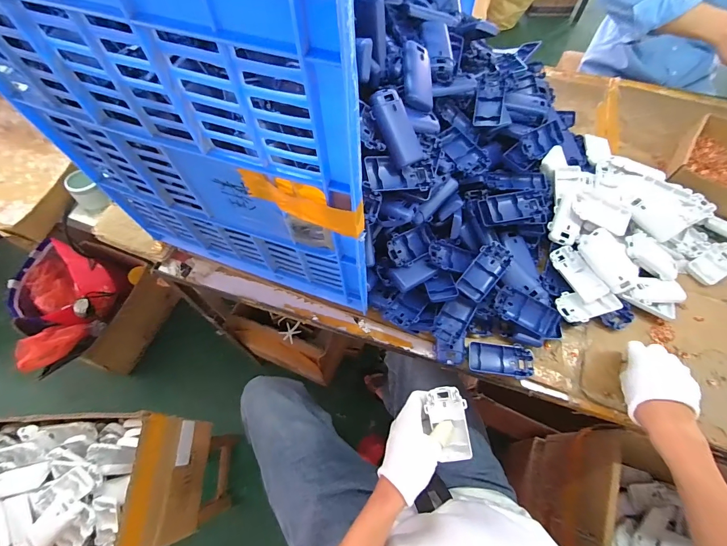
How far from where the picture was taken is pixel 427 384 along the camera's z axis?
2.252 ft

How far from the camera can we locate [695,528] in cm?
37.6

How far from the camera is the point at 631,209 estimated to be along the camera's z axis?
1.791 feet

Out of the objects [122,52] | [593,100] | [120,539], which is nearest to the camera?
[122,52]

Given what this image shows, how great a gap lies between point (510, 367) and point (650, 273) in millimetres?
275

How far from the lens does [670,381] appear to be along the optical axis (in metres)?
0.438

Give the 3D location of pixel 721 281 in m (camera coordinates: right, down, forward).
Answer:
(0.576, 0.014, 0.560)

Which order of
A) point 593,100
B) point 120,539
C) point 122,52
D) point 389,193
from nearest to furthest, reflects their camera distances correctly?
point 122,52, point 389,193, point 120,539, point 593,100

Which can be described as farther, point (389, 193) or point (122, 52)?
point (389, 193)

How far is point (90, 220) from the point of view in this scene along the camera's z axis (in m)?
0.686

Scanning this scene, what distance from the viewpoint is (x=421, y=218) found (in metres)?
0.530

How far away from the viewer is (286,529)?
56.1 cm

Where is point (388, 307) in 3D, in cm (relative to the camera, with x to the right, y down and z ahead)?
(3.8, 5.3, 52.6)

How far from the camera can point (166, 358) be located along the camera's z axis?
1189mm

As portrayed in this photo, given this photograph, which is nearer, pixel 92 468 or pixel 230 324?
pixel 92 468

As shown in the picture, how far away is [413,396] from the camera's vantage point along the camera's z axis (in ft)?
1.533

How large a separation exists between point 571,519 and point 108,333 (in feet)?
4.022

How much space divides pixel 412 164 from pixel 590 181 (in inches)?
13.32

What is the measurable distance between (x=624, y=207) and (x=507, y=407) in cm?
55.4

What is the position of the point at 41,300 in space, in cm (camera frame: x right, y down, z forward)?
(-91.3, 7.8, 98.7)

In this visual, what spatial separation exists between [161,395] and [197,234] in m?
0.885

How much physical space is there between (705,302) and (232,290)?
76.2 centimetres

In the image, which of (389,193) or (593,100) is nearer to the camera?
(389,193)
